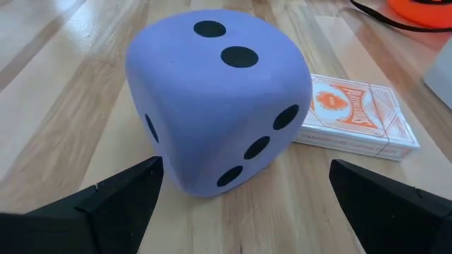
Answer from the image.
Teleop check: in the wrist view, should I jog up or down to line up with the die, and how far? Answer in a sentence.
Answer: The up/down offset of the die from the tool axis, in the end effector's frame, is 42 mm up.
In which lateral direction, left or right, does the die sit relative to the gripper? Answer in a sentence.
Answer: The die is positioned to the gripper's left.
